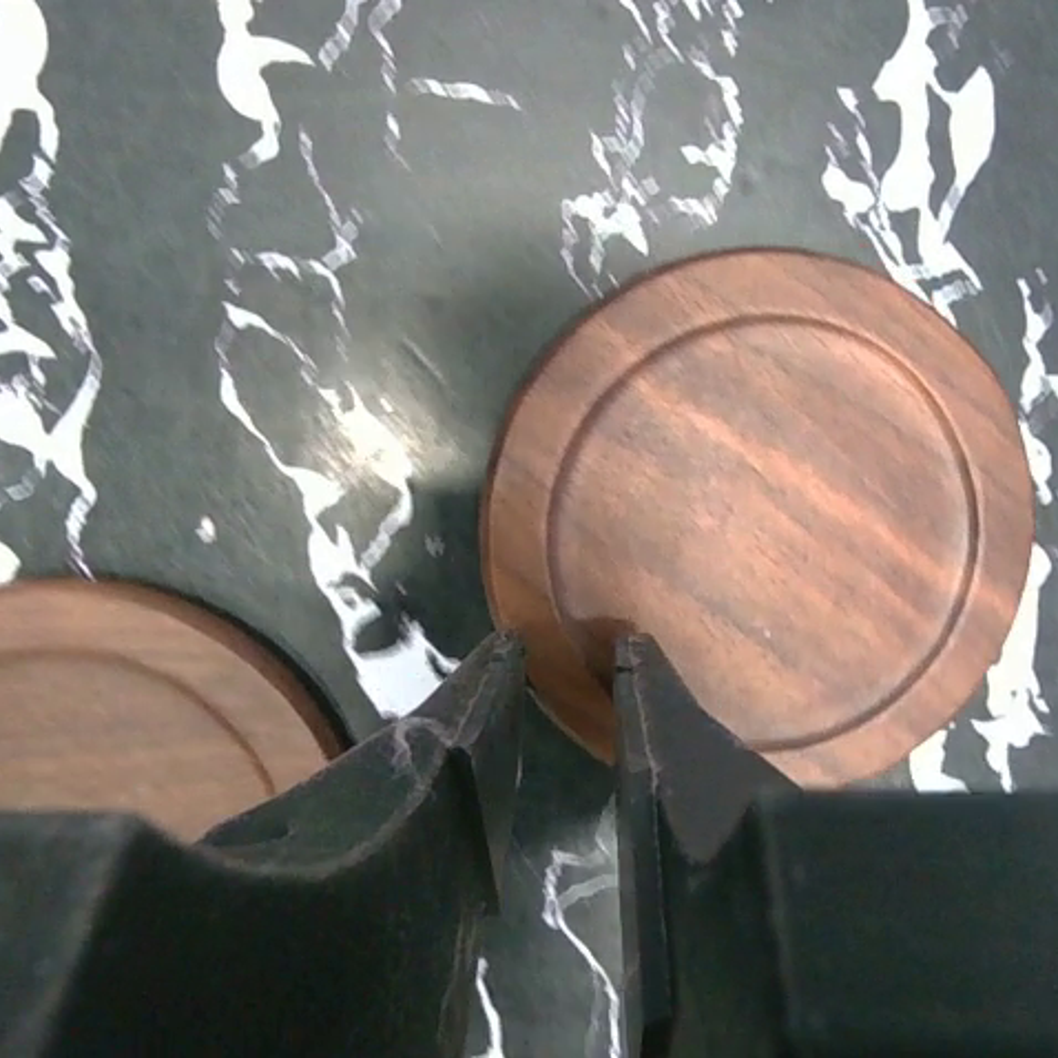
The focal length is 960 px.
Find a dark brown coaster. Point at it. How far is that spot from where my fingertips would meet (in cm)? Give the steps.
Where the fingertips would meet: at (561, 655), depth ≈ 14.9 cm
Dark brown coaster: at (758, 503), depth ≈ 14.9 cm
Forward = object depth - fingertip depth = 14.9 - 14.9 = 0.0 cm
Right of the fingertips ≈ 3.0 cm
Down from the fingertips ≈ -2.3 cm
Straight-line distance = √(forward² + right² + down²) = √(0.0² + 3.0² + (-2.3)²) = 3.8 cm
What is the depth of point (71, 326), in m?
0.145
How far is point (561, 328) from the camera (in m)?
0.152
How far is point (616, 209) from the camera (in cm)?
15.1
